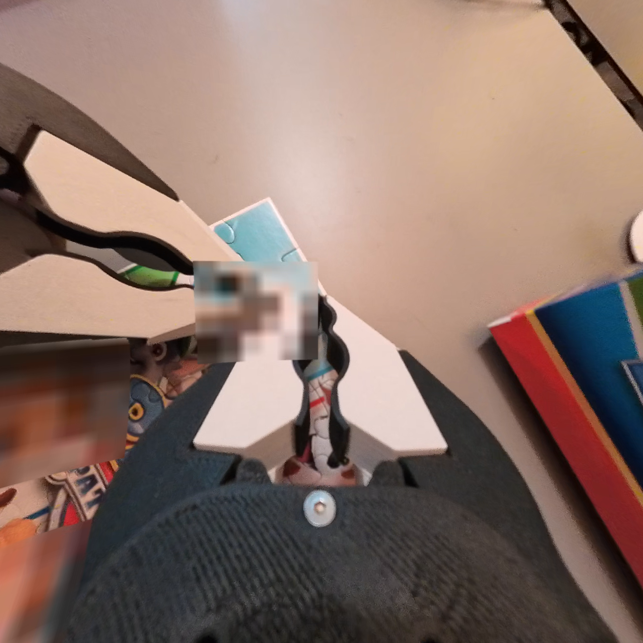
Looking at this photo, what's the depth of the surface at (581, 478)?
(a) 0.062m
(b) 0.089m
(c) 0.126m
c
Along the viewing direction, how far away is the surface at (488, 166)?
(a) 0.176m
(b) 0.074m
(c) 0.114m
a
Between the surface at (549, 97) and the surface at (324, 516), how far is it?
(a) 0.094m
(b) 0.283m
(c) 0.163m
b
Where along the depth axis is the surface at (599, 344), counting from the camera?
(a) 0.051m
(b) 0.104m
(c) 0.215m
b
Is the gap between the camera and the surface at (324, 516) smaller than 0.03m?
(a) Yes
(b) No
b
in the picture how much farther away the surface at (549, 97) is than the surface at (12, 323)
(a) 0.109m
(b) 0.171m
a
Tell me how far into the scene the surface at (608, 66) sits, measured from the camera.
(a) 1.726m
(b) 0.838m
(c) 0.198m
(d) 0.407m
c
